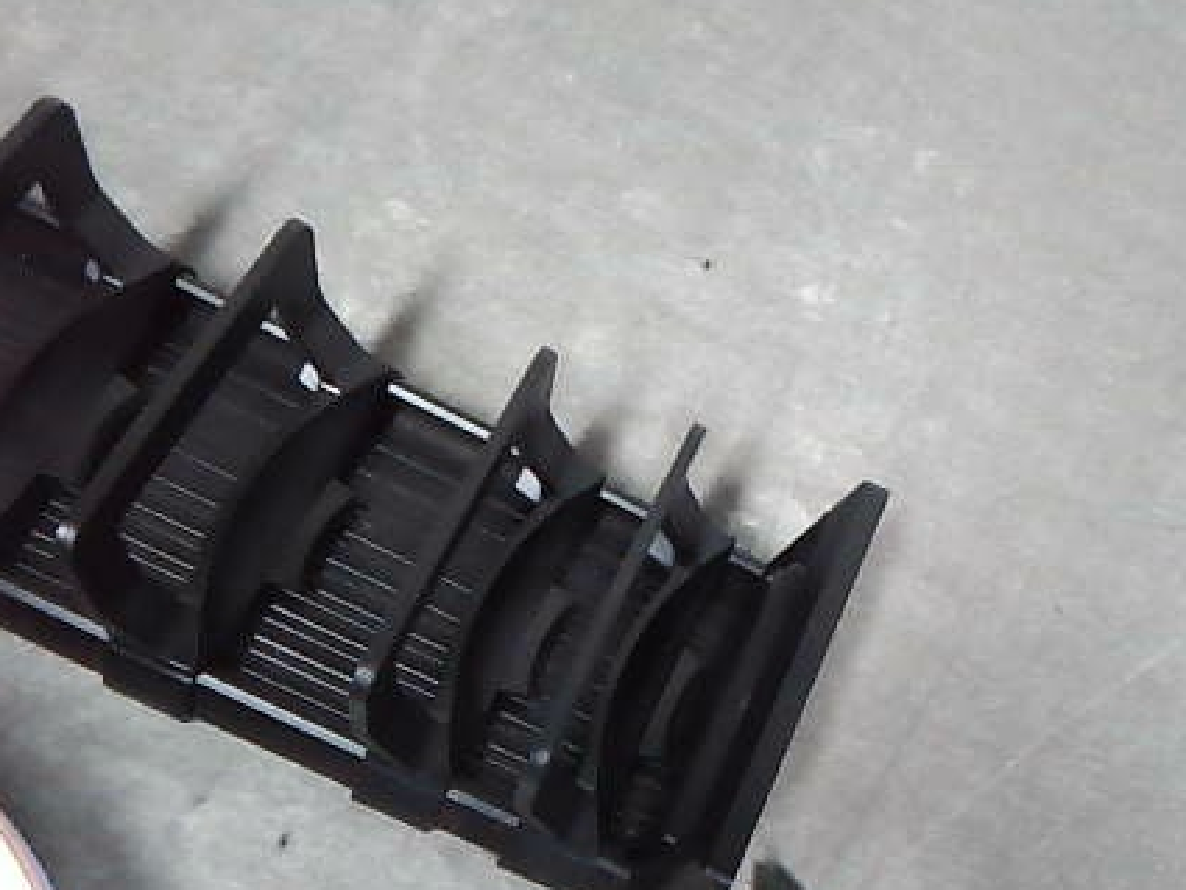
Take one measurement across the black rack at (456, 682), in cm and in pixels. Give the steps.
Actual span ≈ 11.5 cm
Opposite edges: (163, 707), (340, 324)
Apparent span = √((340 − 163)² + (707 − 324)²) = 422 px
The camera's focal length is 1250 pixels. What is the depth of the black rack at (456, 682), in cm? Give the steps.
Distance from the camera = focal length × actual span / apparent span = 1250 × 11.5 / 422 = 34.1 cm
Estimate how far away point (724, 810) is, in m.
0.294
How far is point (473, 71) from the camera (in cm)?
44.5
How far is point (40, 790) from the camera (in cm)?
32.3
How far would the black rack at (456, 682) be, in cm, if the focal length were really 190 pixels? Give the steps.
Distance from the camera = focal length × actual span / apparent span = 190 × 11.5 / 422 = 5.2 cm
